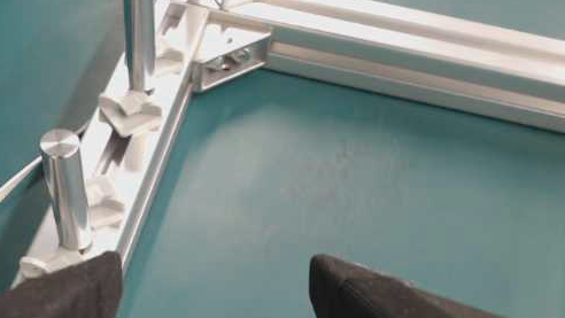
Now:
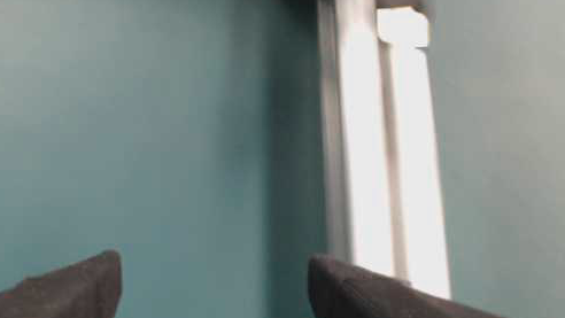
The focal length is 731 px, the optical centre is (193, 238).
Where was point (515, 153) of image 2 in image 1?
out of view
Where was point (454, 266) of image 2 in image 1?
out of view
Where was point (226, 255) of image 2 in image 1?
out of view
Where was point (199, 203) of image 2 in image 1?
out of view
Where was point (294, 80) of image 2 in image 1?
out of view
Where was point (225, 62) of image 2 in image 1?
out of view
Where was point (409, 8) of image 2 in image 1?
out of view
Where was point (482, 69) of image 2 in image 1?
out of view
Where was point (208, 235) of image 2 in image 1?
out of view
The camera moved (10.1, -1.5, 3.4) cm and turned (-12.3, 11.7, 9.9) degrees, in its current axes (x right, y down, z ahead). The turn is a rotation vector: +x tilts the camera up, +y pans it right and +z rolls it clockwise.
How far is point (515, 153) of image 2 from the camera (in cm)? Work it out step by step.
Match in image 1: out of view, so can't triangulate
Estimated depth ≈ 28.8 cm
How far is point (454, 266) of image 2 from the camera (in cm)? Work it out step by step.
Match in image 1: out of view, so can't triangulate
Estimated depth ≈ 26.3 cm
